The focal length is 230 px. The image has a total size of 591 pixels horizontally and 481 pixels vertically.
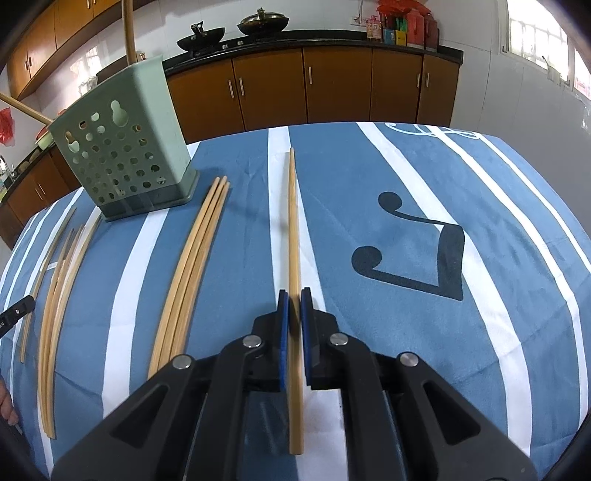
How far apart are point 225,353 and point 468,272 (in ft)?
0.538

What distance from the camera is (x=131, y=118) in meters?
0.127

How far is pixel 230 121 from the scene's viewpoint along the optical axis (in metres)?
1.159

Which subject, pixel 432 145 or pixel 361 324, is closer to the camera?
pixel 361 324

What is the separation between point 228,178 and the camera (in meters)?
0.224

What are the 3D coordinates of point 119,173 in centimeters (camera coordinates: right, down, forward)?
(-17.0, -6.6, 16.4)

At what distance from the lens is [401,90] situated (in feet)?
3.654

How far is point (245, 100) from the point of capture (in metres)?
1.078

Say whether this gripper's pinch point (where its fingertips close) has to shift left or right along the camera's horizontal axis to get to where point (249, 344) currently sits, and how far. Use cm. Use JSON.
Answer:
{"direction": "left", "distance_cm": 1.8}

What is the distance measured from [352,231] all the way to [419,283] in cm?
6.2

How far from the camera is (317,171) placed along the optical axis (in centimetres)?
22.0

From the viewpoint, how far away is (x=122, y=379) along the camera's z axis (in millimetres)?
97

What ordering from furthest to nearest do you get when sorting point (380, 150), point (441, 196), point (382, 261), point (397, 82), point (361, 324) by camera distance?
point (397, 82) → point (380, 150) → point (441, 196) → point (382, 261) → point (361, 324)

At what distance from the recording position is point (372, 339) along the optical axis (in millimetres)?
112

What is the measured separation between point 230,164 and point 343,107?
1259 millimetres

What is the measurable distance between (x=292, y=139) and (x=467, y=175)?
0.752 ft

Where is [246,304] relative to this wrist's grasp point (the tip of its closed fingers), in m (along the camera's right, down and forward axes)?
(-0.031, 0.002, 0.004)

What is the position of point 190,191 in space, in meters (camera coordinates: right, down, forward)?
(-0.105, -0.051, 0.209)

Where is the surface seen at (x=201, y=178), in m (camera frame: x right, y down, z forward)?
(-0.103, -0.069, 0.230)

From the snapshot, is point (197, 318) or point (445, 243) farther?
point (445, 243)

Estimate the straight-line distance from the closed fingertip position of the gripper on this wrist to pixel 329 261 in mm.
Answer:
37

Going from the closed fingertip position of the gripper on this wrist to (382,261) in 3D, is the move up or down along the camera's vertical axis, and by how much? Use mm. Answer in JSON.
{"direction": "up", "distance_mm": 23}

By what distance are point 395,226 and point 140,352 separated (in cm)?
20.7

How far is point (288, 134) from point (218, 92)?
1.070m

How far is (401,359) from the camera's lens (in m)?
0.064

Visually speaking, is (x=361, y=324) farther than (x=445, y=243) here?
No

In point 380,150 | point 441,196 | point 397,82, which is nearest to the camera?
point 441,196
